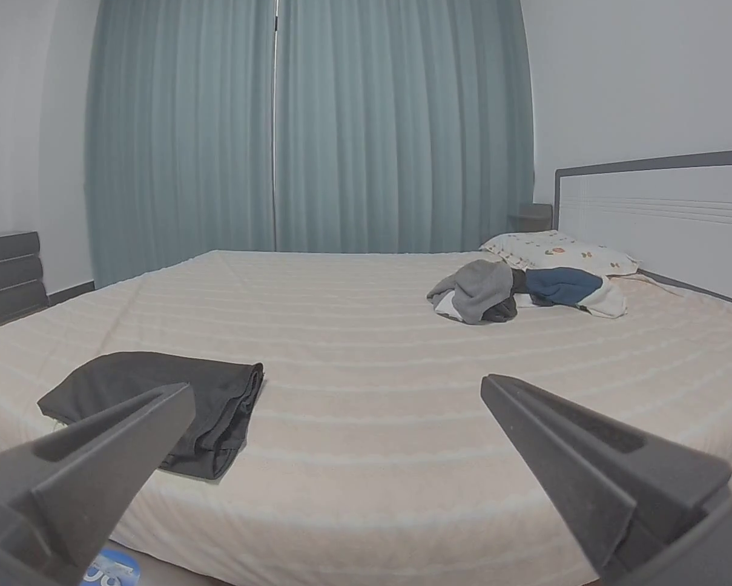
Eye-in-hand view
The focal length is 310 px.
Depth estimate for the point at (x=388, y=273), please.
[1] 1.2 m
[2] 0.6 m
[1] 1.2 m
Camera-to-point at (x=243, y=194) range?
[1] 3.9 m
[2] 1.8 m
[2] 1.8 m
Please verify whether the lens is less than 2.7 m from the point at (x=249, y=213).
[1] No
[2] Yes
[2] Yes
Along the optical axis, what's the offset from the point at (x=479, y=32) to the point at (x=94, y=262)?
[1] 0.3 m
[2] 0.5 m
[2] 0.5 m
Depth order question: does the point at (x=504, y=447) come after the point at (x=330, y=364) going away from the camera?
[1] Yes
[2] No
[2] No
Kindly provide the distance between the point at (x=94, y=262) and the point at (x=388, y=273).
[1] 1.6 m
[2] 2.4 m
[2] 2.4 m
